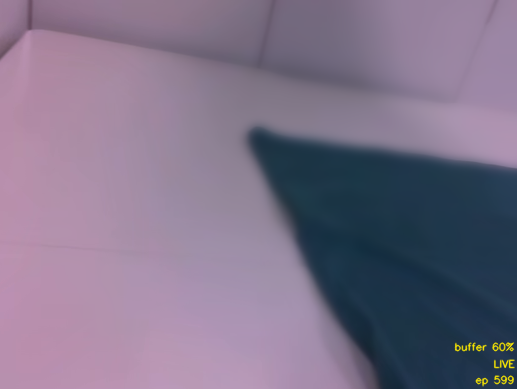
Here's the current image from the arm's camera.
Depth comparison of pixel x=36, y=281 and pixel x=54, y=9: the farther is pixel x=54, y=9.
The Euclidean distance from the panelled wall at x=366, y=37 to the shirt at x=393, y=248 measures 572 mm.
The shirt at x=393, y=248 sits 459 mm from the camera.
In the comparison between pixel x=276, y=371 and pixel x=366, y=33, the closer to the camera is pixel x=276, y=371.
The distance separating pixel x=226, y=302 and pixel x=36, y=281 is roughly 122 mm.
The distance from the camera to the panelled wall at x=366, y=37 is 924 mm.
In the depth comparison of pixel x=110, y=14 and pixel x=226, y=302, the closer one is pixel x=226, y=302.
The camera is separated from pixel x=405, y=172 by 632 mm.
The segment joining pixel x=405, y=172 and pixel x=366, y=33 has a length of 386 mm.
